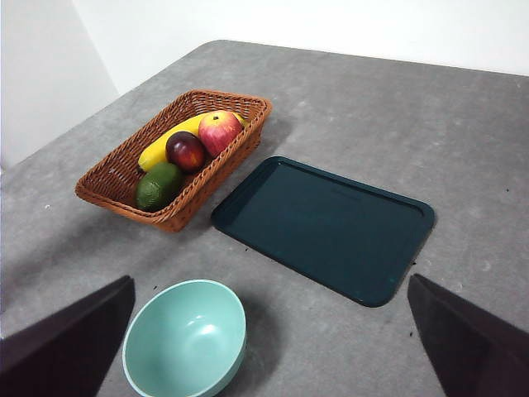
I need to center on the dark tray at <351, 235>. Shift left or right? Right.
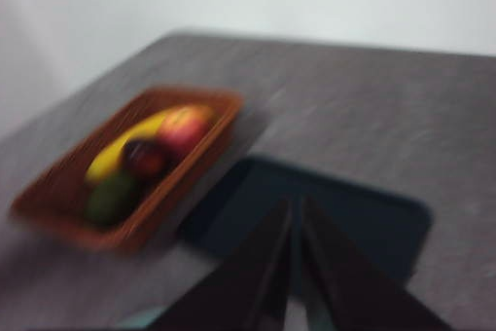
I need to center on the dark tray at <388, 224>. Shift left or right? Right.
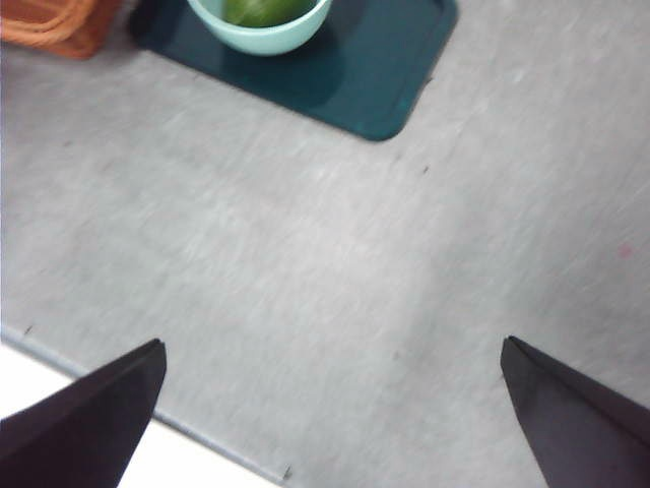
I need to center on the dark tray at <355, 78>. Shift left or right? Right.
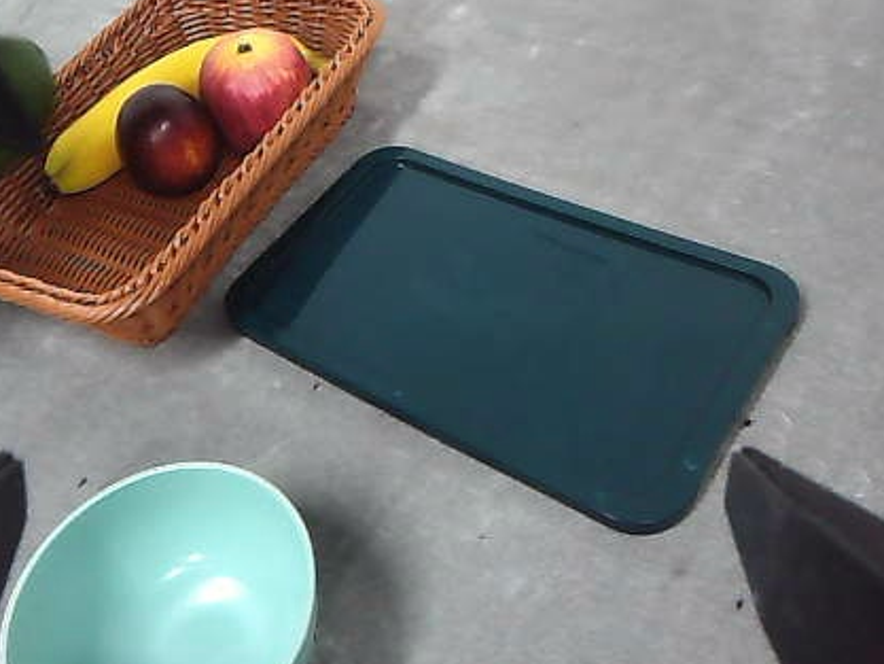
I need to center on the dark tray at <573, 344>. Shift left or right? Right.
